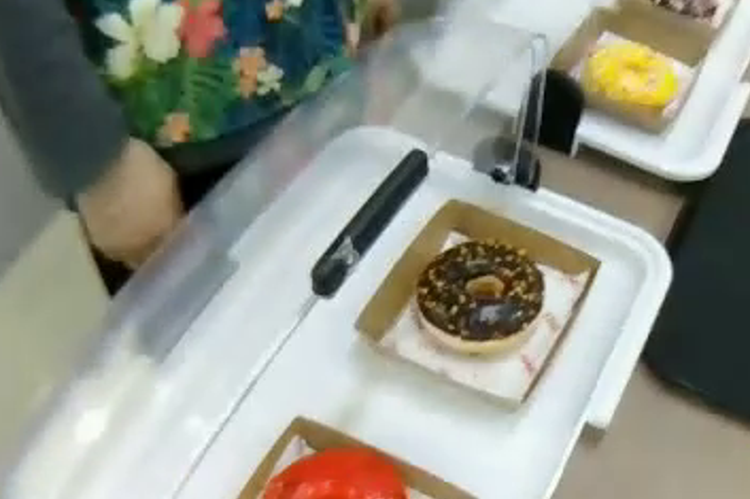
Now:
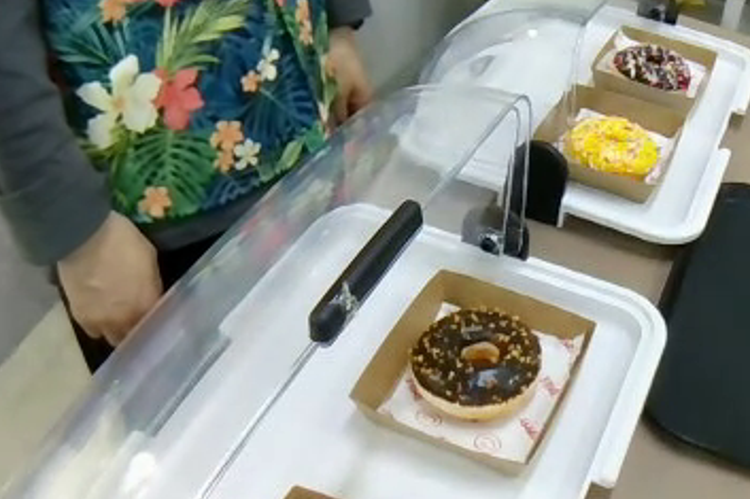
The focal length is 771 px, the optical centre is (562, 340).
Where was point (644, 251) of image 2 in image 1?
[657, 186]
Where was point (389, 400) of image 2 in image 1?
[393, 329]
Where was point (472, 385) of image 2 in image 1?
[474, 320]
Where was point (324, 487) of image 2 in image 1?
[325, 417]
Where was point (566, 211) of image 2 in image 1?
[580, 141]
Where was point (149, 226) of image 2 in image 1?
[169, 150]
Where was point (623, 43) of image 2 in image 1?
out of view
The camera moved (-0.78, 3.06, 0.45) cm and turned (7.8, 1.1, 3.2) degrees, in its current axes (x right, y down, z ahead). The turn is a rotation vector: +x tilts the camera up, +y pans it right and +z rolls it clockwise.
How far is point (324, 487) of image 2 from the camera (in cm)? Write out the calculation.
In image 1: (325, 417)
Lens distortion: too large to triangulate
Depth: about 48.1 cm
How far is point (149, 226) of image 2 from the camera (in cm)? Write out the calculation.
In image 1: (169, 150)
Lens distortion: too large to triangulate
Depth: about 59.2 cm
